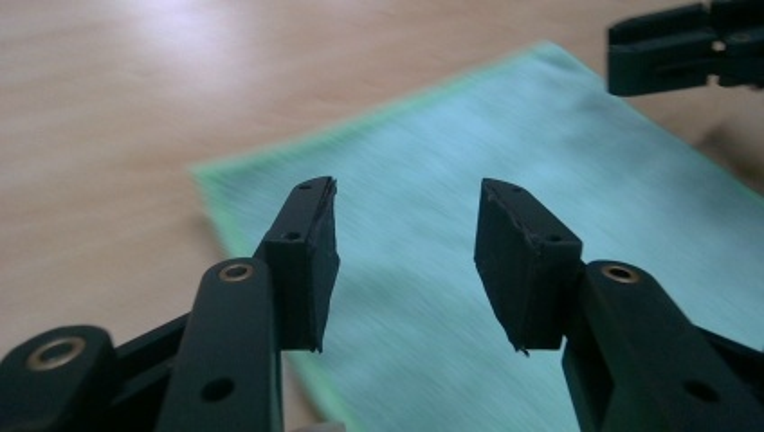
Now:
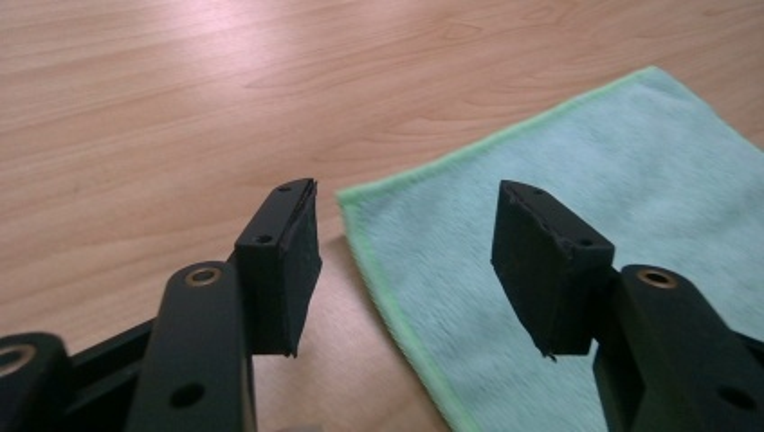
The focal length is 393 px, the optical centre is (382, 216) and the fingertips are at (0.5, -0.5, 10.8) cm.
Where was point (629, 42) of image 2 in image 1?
[537, 24]
